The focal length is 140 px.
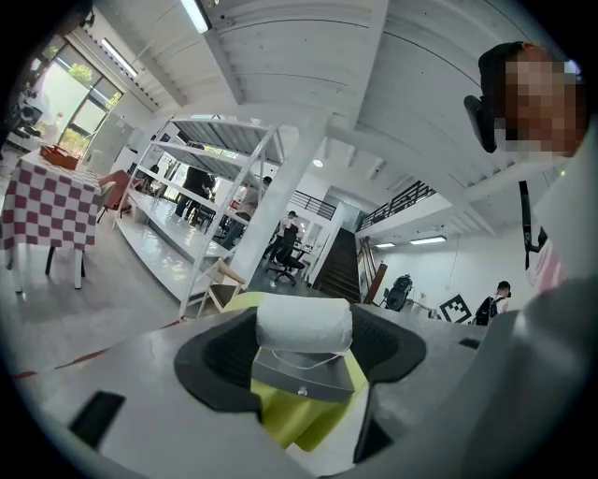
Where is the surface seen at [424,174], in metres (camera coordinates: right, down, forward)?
(1.725, -0.865, 1.515)

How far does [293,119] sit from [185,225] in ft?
6.884

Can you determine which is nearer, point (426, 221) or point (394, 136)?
point (394, 136)

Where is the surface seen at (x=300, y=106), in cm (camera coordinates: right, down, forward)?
(-1.8, -194.1, 166.8)

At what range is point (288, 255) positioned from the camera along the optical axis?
104.58 inches

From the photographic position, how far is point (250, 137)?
132.7cm

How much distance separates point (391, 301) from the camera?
220.4cm

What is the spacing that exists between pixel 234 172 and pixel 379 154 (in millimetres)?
1903

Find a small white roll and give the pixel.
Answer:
(305, 325)

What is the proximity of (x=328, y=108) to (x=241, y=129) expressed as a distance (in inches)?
49.67

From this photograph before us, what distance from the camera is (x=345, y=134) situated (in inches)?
63.63

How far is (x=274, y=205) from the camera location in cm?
144.8

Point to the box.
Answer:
[301,380]

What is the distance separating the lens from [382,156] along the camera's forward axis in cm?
167.1

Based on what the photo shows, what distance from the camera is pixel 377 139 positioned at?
152.1 centimetres

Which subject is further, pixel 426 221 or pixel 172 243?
pixel 426 221

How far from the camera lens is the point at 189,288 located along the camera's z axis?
3.131 feet

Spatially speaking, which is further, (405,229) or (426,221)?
(405,229)

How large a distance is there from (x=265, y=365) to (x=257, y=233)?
128.7 centimetres
